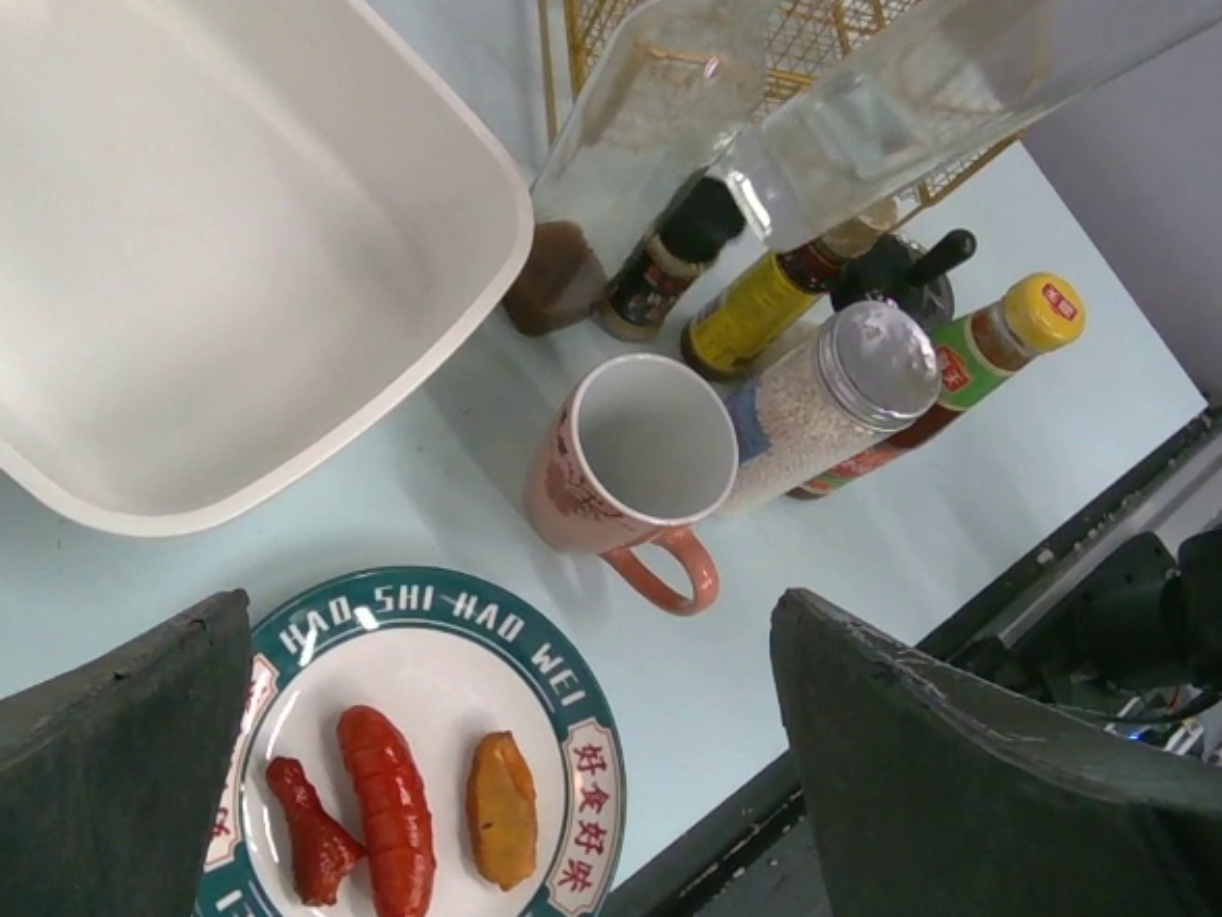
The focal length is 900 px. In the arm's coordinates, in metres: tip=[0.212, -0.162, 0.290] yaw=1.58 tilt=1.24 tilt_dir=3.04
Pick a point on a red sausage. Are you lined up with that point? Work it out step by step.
Red sausage: pixel (374, 747)
Where the gripper would land if lowered vertically: (326, 744)
Offset right in the picture ≈ 0.018 m
Offset up in the picture ≈ -0.003 m
Picture right, in the arm's axes = (cos(yaw), sin(yaw)) = (cos(1.58), sin(1.58)) = (-0.009, 1.000)
Picture up, in the arm's axes = (-sin(yaw), cos(yaw)) = (-1.000, -0.009)
Move = offset right × picture right + offset up × picture up = 0.018 × (-0.009, 1.000) + (-0.003) × (-1.000, -0.009) = (0.003, 0.018) m
Target = tip + move = (0.212, -0.162) + (0.003, 0.018) = (0.215, -0.144) m
Distance to move = √(0.003² + 0.018²) = 0.018 m
Lined up (within 0.02 m)? 0.018 < 0.02, so yes
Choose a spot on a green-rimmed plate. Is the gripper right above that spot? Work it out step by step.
Green-rimmed plate: pixel (405, 640)
Where the gripper would land if lowered vertically: (326, 744)
Offset right in the picture ≈ 0.033 m
Offset up in the picture ≈ 0.049 m
Picture right, in the arm's axes = (cos(yaw), sin(yaw)) = (cos(1.58), sin(1.58)) = (-0.009, 1.000)
Picture up, in the arm's axes = (-sin(yaw), cos(yaw)) = (-1.000, -0.009)
Move = offset right × picture right + offset up × picture up = 0.033 × (-0.009, 1.000) + 0.049 × (-1.000, -0.009) = (-0.049, 0.033) m
Target = tip + move = (0.212, -0.162) + (-0.049, 0.033) = (0.163, -0.129) m
Distance to move = √((-0.049)² + 0.033²) = 0.059 m
Lined up (within 0.02 m)? 0.059 ≥ 0.02, so no
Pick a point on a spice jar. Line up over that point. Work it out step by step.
Spice jar: pixel (851, 384)
Where the gripper would land if lowered vertically: (326, 744)
Offset right in the picture ≈ 0.200 m
Offset up in the picture ≈ 0.145 m
Picture right, in the arm's axes = (cos(yaw), sin(yaw)) = (cos(1.58), sin(1.58)) = (-0.009, 1.000)
Picture up, in the arm's axes = (-sin(yaw), cos(yaw)) = (-1.000, -0.009)
Move = offset right × picture right + offset up × picture up = 0.200 × (-0.009, 1.000) + 0.145 × (-1.000, -0.009) = (-0.147, 0.199) m
Target = tip + move = (0.212, -0.162) + (-0.147, 0.199) = (0.065, 0.037) m
Distance to move = √((-0.147)² + 0.199²) = 0.247 m
Lined up to begin with (within 0.02 m)? 0.247 ≥ 0.02, so no
